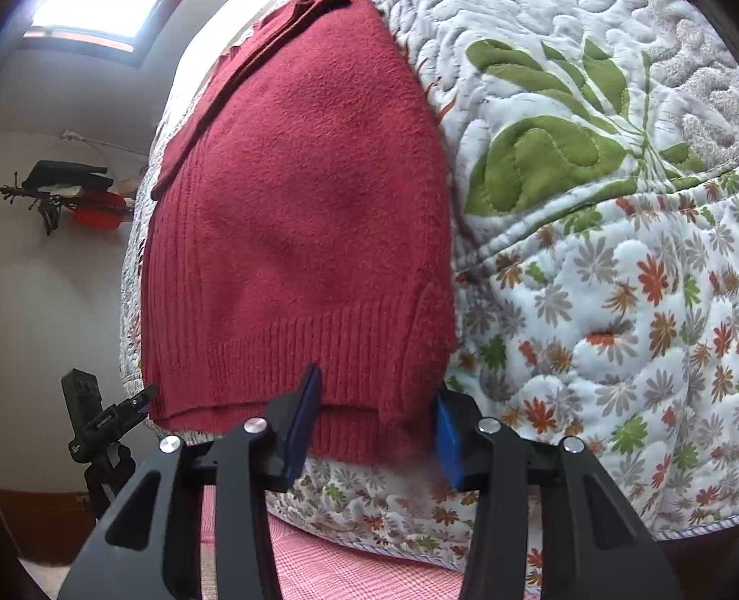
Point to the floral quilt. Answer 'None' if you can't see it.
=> x=608, y=272
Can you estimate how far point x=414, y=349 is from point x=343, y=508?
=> 126 millimeters
